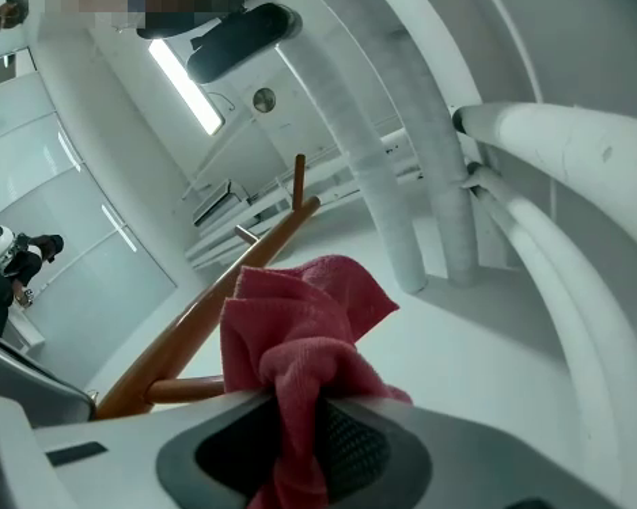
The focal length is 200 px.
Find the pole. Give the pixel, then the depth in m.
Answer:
[207,308], 0.158 m

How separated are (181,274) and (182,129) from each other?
73.06 inches

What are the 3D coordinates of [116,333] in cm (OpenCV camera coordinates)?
(-207.4, 74.5, 141.4)

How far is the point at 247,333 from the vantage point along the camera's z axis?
0.335 ft

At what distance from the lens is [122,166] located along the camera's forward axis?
186.2 cm

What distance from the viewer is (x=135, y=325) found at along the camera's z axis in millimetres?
1609

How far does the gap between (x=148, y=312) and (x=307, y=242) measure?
1.941 meters

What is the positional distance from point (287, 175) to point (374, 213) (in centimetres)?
145.7

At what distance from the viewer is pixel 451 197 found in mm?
542

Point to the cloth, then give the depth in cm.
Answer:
(296,337), 9.9 cm

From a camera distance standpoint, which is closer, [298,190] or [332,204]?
[298,190]

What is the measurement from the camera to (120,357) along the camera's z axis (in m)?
1.323

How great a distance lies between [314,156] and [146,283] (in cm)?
224.9

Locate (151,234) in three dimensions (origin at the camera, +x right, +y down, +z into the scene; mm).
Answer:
(-2009, -312, 2039)

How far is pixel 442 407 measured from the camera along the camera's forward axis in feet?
1.249

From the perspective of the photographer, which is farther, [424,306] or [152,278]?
[152,278]

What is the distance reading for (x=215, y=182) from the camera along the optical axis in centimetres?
234.6

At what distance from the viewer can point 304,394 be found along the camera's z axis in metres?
0.079

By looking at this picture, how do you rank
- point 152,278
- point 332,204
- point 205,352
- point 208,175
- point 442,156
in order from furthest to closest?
point 208,175
point 152,278
point 332,204
point 205,352
point 442,156
